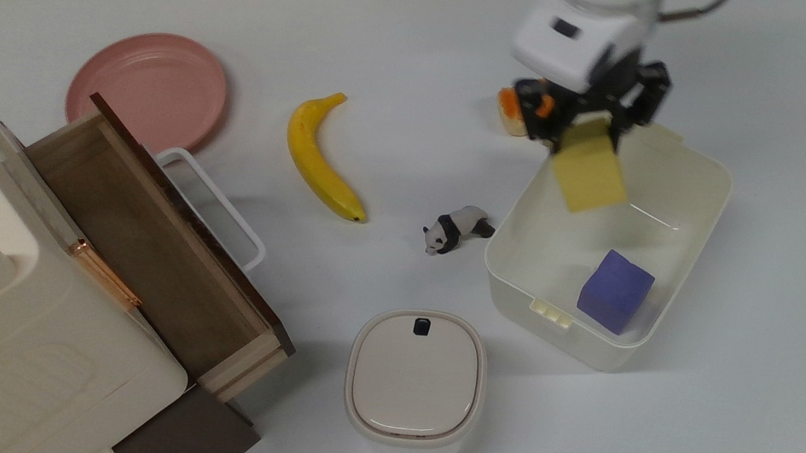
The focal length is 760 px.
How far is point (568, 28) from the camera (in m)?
0.558
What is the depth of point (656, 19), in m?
0.589
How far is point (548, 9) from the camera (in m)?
0.566
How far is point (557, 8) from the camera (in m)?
0.564
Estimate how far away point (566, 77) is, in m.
0.559
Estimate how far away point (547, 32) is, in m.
0.561
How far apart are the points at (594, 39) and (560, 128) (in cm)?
16.4
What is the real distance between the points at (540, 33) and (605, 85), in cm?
9.5
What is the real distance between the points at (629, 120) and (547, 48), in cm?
19.3
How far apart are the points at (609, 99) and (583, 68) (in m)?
0.130
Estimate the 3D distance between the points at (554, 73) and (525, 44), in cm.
3.1
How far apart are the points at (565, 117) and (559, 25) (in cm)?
13.9
